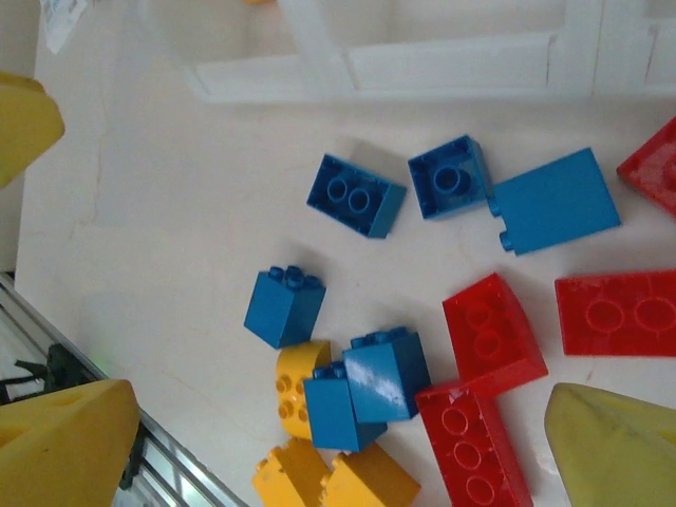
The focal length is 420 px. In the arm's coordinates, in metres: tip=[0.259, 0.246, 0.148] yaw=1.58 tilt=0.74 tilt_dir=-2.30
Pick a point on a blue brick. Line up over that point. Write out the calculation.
Blue brick: pixel (357, 198)
Spot straight below the gripper: (483, 329)
Gap right in the picture ≈ -0.068 m
Gap up in the picture ≈ 0.065 m
Picture right, in the arm's axes = (cos(yaw), sin(yaw)) = (cos(1.58), sin(1.58)) = (-0.009, 1.000)
Picture up, in the arm's axes = (-sin(yaw), cos(yaw)) = (-1.000, -0.009)
Move = gap right × picture right + gap up × picture up = -0.068 × (-0.009, 1.000) + 0.065 × (-1.000, -0.009) = (-0.064, -0.069) m
New position = tip + move = (0.259, 0.246) + (-0.064, -0.069) = (0.195, 0.177) m
Length of the move = √((-0.064)² + (-0.069)²) = 0.094 m
Lined up to begin with (within 0.02 m)? 0.094 ≥ 0.02, so no
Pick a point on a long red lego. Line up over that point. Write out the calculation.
Long red lego: pixel (620, 314)
Spot straight below the gripper: (483, 329)
Gap right in the picture ≈ 0.053 m
Gap up in the picture ≈ 0.011 m
Picture right, in the arm's axes = (cos(yaw), sin(yaw)) = (cos(1.58), sin(1.58)) = (-0.009, 1.000)
Picture up, in the arm's axes = (-sin(yaw), cos(yaw)) = (-1.000, -0.009)
Move = gap right × picture right + gap up × picture up = 0.053 × (-0.009, 1.000) + 0.011 × (-1.000, -0.009) = (-0.011, 0.053) m
New position = tip + move = (0.259, 0.246) + (-0.011, 0.053) = (0.248, 0.299) m
Length of the move = √((-0.011)² + 0.053²) = 0.054 m
Lined up to begin with (within 0.02 m)? 0.054 ≥ 0.02, so no
